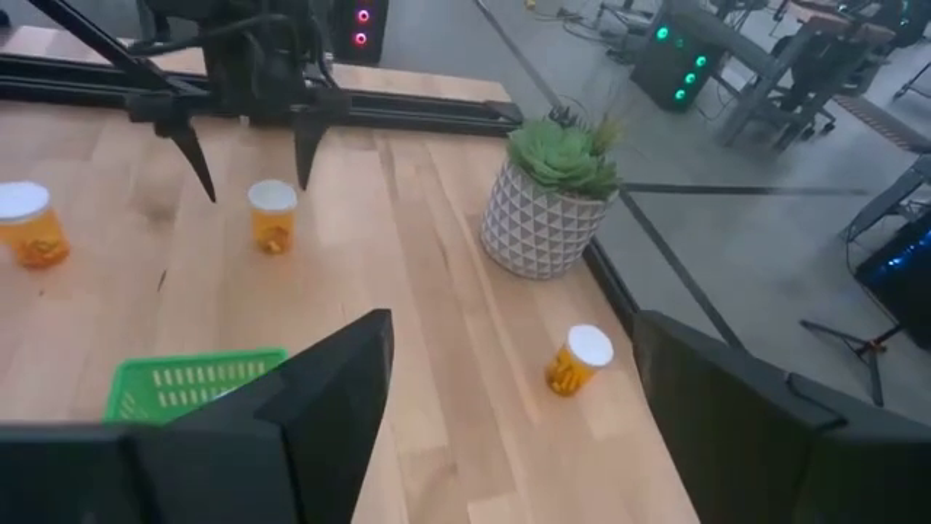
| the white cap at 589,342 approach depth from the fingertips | 0.293 m |
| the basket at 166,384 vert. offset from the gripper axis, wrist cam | down: 0.148 m |
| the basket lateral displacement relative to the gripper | left: 0.230 m |
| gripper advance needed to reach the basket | 0.193 m |
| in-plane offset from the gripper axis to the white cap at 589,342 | right: 0.104 m, down: 0.170 m |
